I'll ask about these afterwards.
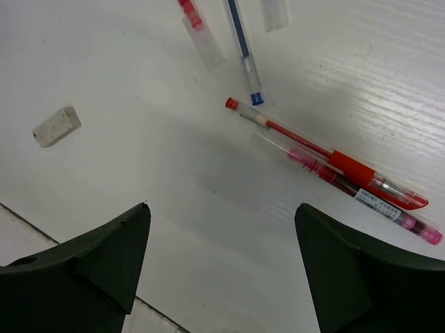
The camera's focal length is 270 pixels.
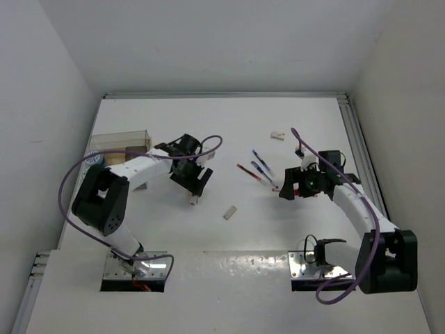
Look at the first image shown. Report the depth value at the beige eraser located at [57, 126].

0.261 metres

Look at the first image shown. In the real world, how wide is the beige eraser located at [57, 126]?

0.023 metres

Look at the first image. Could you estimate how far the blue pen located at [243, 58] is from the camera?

0.192 metres

